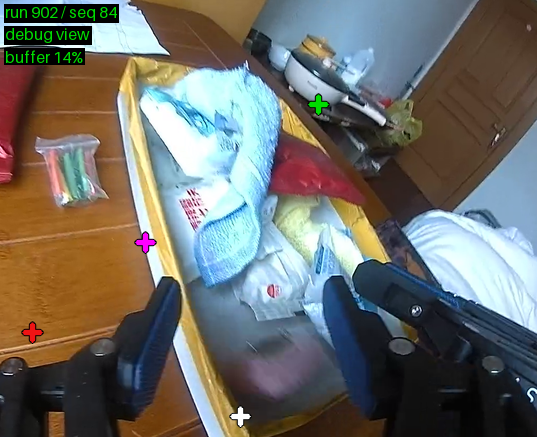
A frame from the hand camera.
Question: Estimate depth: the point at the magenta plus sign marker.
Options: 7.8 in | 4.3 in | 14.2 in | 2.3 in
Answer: 7.8 in

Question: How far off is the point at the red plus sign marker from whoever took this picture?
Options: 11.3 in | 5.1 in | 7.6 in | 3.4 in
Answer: 5.1 in

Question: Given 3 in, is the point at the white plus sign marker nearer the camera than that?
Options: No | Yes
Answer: No

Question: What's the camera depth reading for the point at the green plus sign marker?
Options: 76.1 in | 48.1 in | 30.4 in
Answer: 48.1 in

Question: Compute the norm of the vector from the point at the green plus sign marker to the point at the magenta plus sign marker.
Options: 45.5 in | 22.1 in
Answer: 45.5 in

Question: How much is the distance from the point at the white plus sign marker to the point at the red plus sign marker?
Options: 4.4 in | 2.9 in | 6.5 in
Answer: 4.4 in

